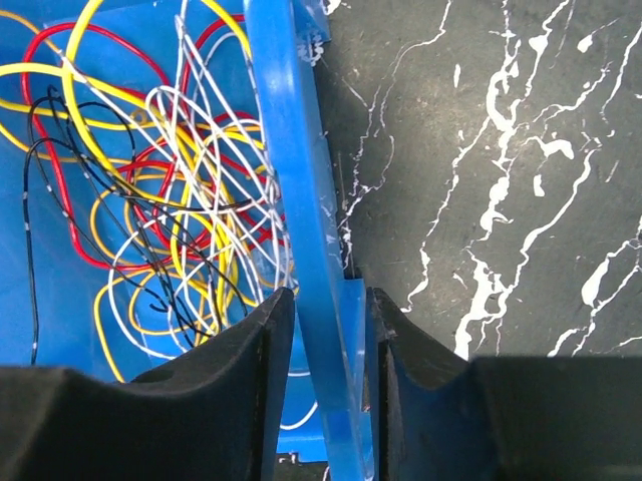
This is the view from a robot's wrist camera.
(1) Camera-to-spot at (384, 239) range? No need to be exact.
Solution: 23 cm
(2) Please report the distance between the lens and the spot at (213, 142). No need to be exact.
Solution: 22 cm
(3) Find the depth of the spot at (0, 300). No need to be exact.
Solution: 18 cm
